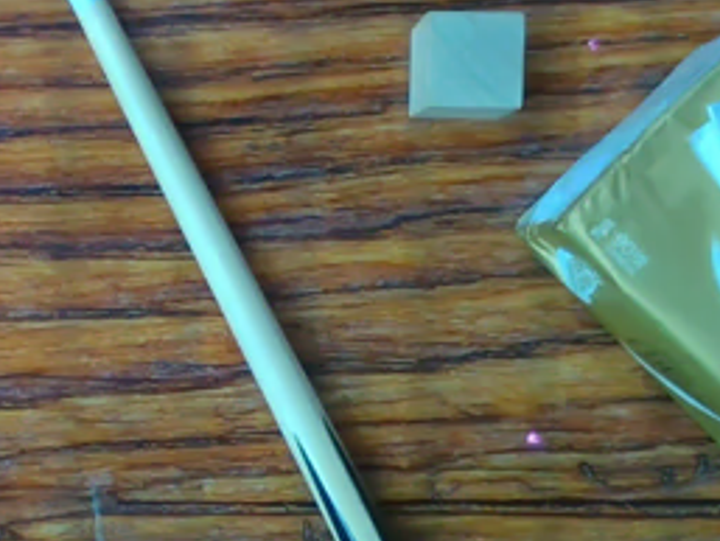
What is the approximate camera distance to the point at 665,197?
1.272 ft

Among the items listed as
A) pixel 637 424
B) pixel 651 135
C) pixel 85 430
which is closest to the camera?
pixel 651 135

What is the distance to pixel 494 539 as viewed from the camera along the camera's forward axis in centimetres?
43.4

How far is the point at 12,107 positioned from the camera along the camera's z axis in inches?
16.16

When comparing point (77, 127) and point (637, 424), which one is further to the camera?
point (637, 424)

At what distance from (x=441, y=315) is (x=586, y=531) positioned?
8.7 cm

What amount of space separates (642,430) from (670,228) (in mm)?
85

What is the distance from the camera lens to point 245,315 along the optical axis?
0.41 metres

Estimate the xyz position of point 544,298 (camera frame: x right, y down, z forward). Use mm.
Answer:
(61, 9, 438)

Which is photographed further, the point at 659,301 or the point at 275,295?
the point at 275,295

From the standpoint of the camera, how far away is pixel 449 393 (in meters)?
0.43

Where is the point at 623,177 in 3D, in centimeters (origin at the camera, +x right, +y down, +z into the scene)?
(7.7, -2.7, 38.7)

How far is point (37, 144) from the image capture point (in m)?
0.41

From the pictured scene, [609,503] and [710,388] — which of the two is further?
[609,503]

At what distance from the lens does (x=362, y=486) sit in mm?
417

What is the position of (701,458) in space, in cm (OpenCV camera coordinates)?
(11.3, 6.3, 44.5)

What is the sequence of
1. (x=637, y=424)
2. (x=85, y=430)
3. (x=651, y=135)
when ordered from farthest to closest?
1. (x=637, y=424)
2. (x=85, y=430)
3. (x=651, y=135)

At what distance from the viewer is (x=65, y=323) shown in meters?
0.41

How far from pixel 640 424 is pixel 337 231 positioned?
0.12m

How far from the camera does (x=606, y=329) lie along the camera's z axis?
426 millimetres

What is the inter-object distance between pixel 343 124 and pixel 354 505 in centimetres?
12.6

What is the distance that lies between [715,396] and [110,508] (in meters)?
0.19

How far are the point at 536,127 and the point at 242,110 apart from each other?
0.10 meters
